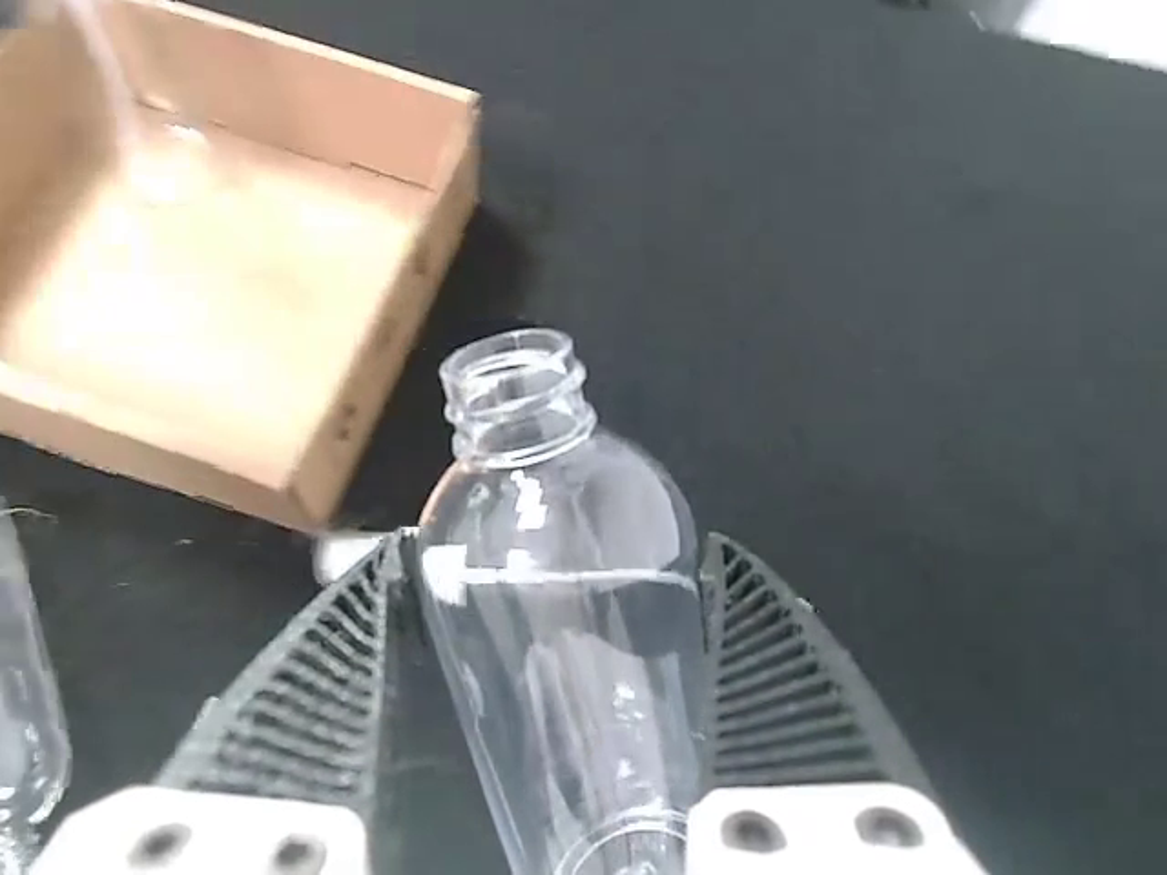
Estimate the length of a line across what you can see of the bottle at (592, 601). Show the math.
Physical size ≈ 3.9 cm
Edge pixels: (426, 613), (697, 595)
Size in pixels = √((697 − 426)² + (613 − 595)²) = 272 px
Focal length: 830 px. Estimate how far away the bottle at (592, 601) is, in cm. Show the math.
Distance from the camera = focal length × physical size ÷ size in pixels = 830 × 3.9 ÷ 272 = 11.9 cm
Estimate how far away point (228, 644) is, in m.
0.248
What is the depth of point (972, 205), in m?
0.340
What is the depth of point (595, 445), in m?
0.116
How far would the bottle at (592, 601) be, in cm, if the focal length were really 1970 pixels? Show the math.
Distance from the camera = focal length × physical size ÷ size in pixels = 1970 × 3.9 ÷ 272 = 28.2 cm
